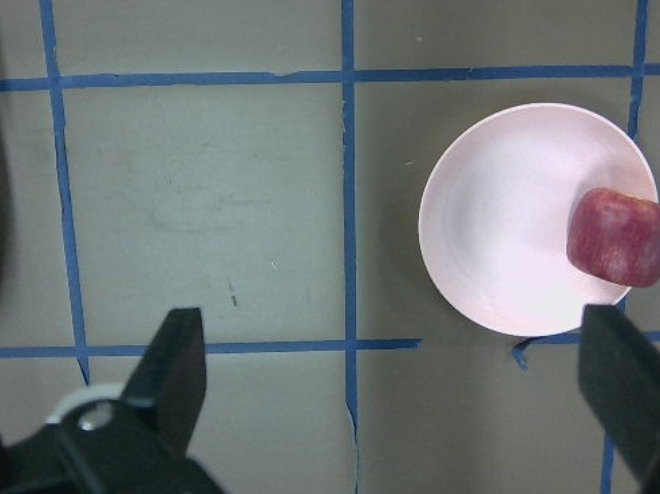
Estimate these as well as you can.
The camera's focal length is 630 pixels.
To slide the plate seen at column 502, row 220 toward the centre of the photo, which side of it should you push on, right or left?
right
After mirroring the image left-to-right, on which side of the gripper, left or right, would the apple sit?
left
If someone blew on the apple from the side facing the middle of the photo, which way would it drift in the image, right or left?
right
